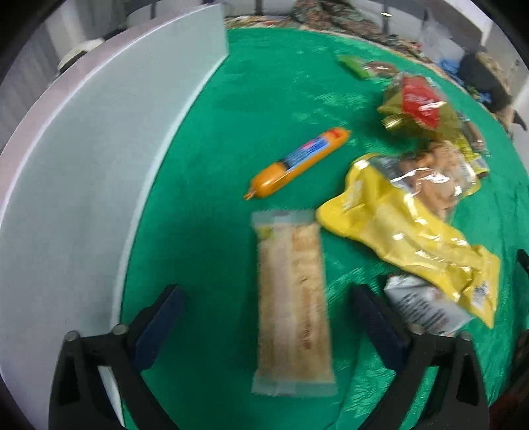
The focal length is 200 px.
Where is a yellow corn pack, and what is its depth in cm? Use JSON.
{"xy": [377, 212], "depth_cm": 11.0}
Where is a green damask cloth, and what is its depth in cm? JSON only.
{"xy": [281, 88], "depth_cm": 19.0}
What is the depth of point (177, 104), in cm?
15.5
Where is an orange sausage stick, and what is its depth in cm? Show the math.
Pixel: (283, 170)
Edge pixels: (289, 154), (302, 172)
Apparent size = sqrt((302 - 289)**2 + (172 - 154)**2) = 22 px
Physical size ~ 1.5 cm
Depth = focal length * physical size / apparent size = 200 * 1.5 / 22 = 13.6 cm
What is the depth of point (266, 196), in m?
0.139
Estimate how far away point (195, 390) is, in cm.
9.2
